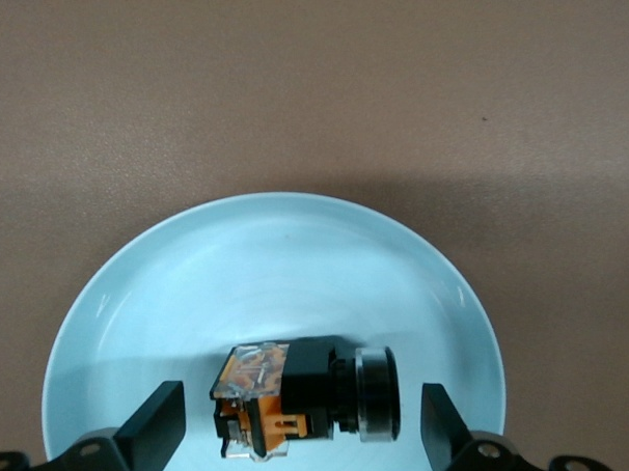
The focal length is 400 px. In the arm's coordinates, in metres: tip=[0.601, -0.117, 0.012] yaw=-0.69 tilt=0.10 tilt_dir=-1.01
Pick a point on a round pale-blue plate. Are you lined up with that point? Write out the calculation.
Round pale-blue plate: at (273, 258)
Going straight down, the gripper lands at: (302, 405)
Error right in the image ~ -0.010 m
Error up in the image ~ 0.061 m
Image right, in the arm's axes = (cos(yaw), sin(yaw)) = (cos(-0.69), sin(-0.69)) = (0.771, -0.637)
Image up, in the arm's axes = (-sin(yaw), cos(yaw)) = (0.637, 0.771)
Move = error right * image right + error up * image up = -0.010 * (0.771, -0.637) + 0.061 * (0.637, 0.771) = (0.031, 0.053) m
New position = tip + move = (0.601, -0.117) + (0.031, 0.053) = (0.632, -0.064) m
Length of the move = sqrt(0.031**2 + 0.053**2) = 0.061 m
Lined up (within 0.02 m)? 0.061 >= 0.02, so no
